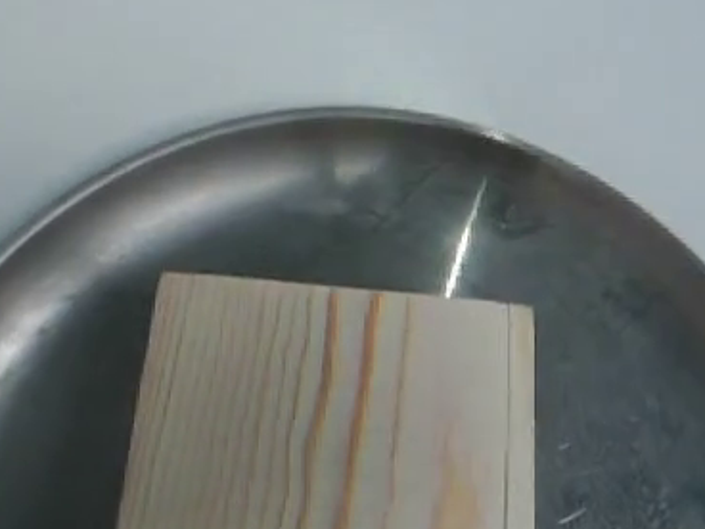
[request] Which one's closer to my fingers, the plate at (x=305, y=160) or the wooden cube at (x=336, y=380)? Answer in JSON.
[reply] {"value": "wooden cube"}
